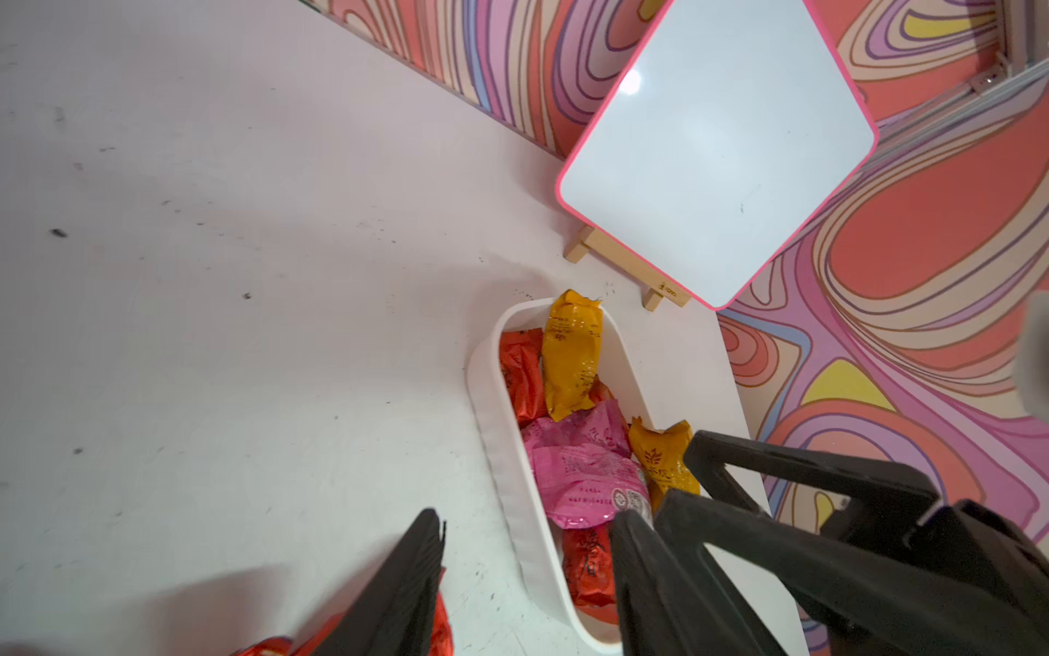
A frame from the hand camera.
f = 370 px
gripper opening for the yellow tea bag seen at (573, 324):
5.1 cm
farther from lens, the small wooden stand seen at (591, 240) or the yellow tea bag seen at (573, 324):
The small wooden stand
est. distance the small wooden stand seen at (591, 240) to the yellow tea bag seen at (573, 324):
13.8 cm
